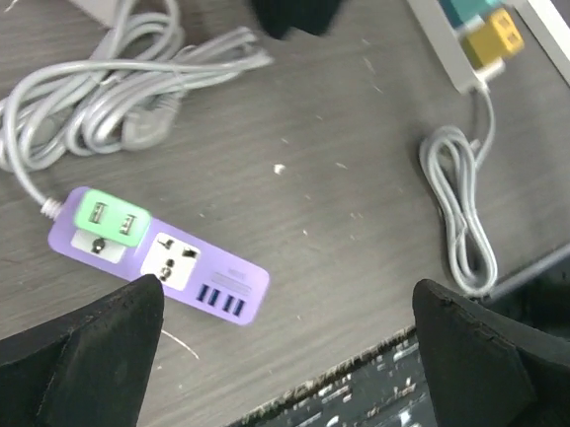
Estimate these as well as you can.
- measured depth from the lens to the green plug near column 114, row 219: 25.4 cm
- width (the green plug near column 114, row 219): 2.5 cm
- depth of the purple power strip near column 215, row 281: 32.5 cm
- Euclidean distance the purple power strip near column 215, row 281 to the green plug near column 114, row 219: 9.7 cm
